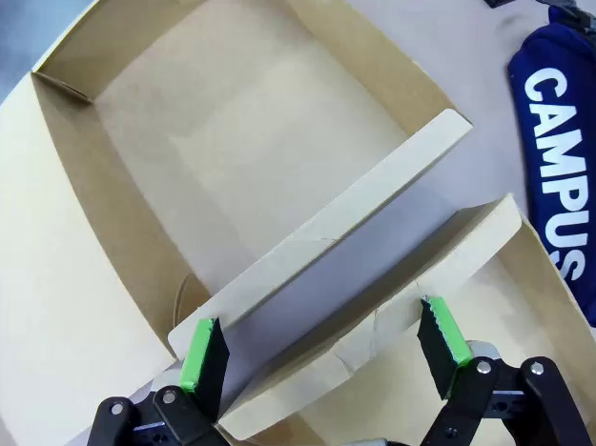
From the camera's point of view, which is nearer: pixel (x=280, y=373) or pixel (x=242, y=176)?

pixel (x=280, y=373)

If I'm looking through this camera, how far away is pixel (x=153, y=124)? Use cm.

26.5 cm

dist pixel (x=524, y=22) to pixel (x=28, y=266)? Use cm.

44.3 cm

Is it pixel (x=221, y=236) or pixel (x=28, y=266) that's closer to the camera?

pixel (x=28, y=266)

Estimate the camera's range to pixel (x=391, y=334). Use cm.

14.2 cm

Estimate depth: pixel (x=524, y=22). Use cm.

23.4 cm

Pixel (x=221, y=236) from pixel (x=280, y=373), distance? Use cm.

11.9 cm

